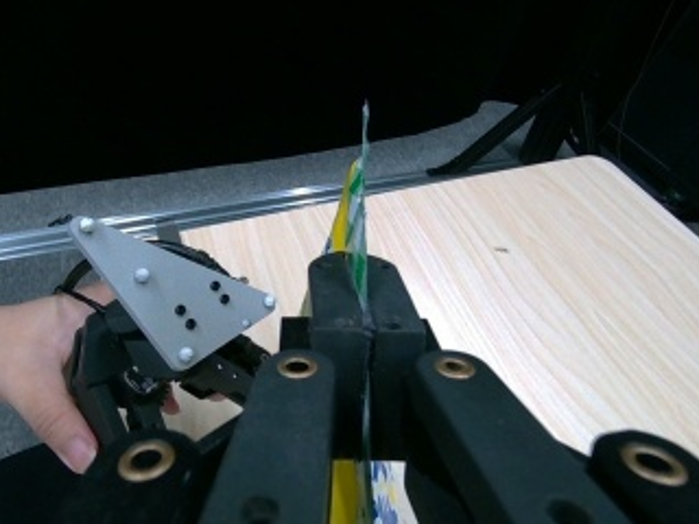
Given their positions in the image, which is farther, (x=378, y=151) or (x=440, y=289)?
(x=378, y=151)

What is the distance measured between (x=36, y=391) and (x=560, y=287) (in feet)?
1.415

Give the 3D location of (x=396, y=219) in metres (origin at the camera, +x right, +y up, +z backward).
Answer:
(0.047, 0.045, -0.503)

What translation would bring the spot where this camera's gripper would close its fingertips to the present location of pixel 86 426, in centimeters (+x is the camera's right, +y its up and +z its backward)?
(-12.0, -7.0, -9.6)

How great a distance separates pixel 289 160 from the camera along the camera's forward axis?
57.06 inches

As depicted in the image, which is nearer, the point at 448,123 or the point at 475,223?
the point at 475,223

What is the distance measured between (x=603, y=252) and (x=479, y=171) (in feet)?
3.562

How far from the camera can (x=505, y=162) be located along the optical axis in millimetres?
1596

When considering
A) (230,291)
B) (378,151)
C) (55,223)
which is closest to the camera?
(230,291)

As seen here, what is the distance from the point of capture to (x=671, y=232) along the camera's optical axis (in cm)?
53.5

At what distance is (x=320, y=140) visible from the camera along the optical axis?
1.312 meters

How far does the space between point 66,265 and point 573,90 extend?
1424mm

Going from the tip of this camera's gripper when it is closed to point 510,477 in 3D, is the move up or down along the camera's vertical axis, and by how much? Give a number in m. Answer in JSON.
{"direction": "down", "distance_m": 0.017}

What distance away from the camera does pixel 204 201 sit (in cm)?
130.3

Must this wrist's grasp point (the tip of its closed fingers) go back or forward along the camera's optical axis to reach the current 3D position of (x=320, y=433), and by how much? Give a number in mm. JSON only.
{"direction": "back", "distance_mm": 55}

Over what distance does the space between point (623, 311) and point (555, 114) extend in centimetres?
113.7

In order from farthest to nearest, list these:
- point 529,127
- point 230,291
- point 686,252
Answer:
point 529,127 → point 686,252 → point 230,291

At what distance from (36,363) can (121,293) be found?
0.092 m

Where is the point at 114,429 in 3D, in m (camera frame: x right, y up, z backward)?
(-0.106, -0.075, -0.204)

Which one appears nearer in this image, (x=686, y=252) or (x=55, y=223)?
(x=686, y=252)

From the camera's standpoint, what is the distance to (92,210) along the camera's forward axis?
48.74 inches

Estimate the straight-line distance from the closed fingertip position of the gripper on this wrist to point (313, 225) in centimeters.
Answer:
37.5

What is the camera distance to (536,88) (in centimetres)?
153.4

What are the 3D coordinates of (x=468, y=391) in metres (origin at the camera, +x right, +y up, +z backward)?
(0.016, -0.018, -0.068)

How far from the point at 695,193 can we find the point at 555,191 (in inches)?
46.04

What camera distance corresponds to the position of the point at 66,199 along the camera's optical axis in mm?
1249

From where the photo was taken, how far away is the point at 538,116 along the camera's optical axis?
1482 millimetres
